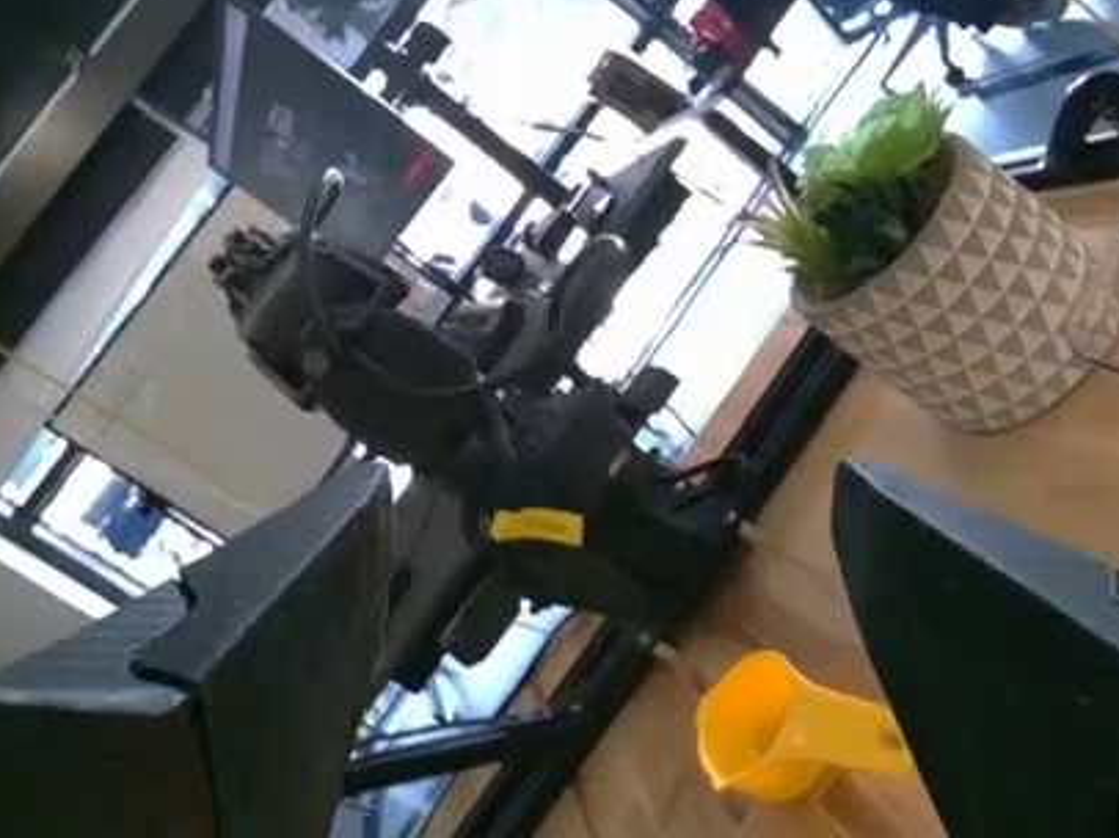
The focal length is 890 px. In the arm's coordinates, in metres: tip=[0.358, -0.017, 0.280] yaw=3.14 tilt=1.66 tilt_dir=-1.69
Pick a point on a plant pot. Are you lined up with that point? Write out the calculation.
Plant pot: at (957, 326)
Where the gripper would land if lowered vertically: below the picture
Offset right in the picture ≈ 0.091 m
Offset up in the picture ≈ 0.352 m
Picture right, in the arm's axes = (cos(yaw), sin(yaw)) = (cos(3.14), sin(3.14)) = (-1.000, 0.002)
Picture up, in the arm's axes = (-sin(yaw), cos(yaw)) = (-0.002, -1.000)
Move = offset right × picture right + offset up × picture up = 0.091 × (-1.000, 0.002) + 0.352 × (-0.002, -1.000) = (-0.092, -0.352) m
New position = tip + move = (0.358, -0.017) + (-0.092, -0.352) = (0.266, -0.369) m
Length of the move = √((-0.092)² + (-0.352)²) = 0.364 m
Lined up (within 0.02 m)? 0.364 ≥ 0.02, so no
